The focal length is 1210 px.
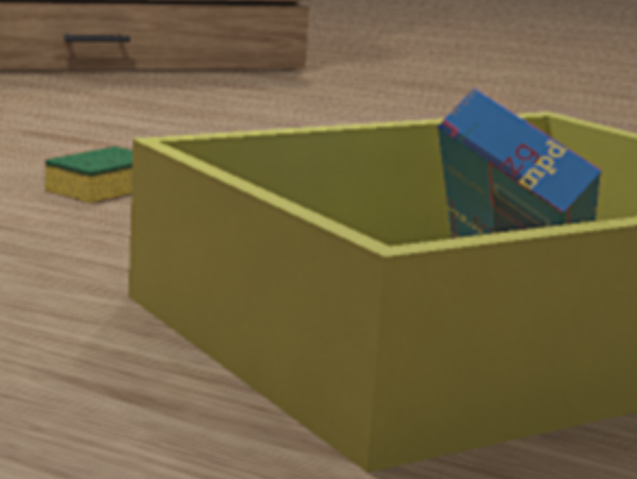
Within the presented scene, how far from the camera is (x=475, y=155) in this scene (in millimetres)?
756

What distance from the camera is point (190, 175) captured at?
2.604 feet

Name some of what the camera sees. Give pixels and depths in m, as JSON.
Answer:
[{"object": "box", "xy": [509, 173], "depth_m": 0.744}, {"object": "sponge", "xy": [90, 175], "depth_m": 1.131}]

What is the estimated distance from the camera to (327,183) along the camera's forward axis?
0.95m

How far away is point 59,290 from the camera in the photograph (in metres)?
0.90

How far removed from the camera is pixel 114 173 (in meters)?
1.16
